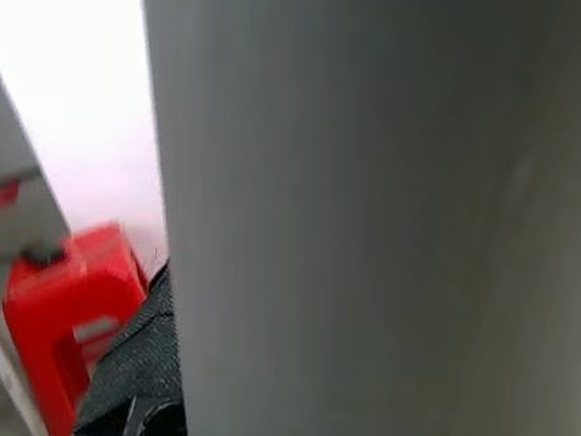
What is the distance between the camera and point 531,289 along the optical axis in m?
0.05

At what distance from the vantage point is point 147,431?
0.211 ft

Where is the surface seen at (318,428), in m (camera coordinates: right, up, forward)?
(0.003, -0.022, 0.059)

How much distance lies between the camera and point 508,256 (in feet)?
0.15

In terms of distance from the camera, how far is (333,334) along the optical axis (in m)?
0.05

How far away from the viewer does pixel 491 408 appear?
0.182 ft

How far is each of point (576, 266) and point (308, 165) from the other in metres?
0.03

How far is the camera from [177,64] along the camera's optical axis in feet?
0.16

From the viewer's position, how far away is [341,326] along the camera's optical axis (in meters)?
0.05

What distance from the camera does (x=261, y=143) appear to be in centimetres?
4.7

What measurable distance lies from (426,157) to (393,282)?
0.47 inches

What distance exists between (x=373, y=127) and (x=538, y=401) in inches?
1.33

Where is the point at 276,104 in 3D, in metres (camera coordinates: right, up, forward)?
(-0.001, 0.009, 0.045)

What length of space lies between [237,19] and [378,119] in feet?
0.05

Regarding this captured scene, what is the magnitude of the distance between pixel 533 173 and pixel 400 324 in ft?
0.06

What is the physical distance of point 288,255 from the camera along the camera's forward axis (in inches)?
1.96

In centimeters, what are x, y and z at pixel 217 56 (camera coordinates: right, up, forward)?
(-0.6, 1.4, 4.5)
